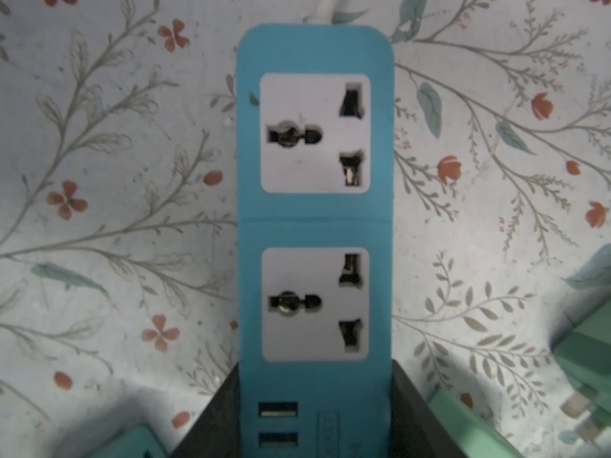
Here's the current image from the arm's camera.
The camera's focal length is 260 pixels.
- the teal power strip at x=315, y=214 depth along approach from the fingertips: 1.3 cm
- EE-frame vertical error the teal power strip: up 5.5 cm
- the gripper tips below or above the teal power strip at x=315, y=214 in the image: below
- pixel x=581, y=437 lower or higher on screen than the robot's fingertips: lower
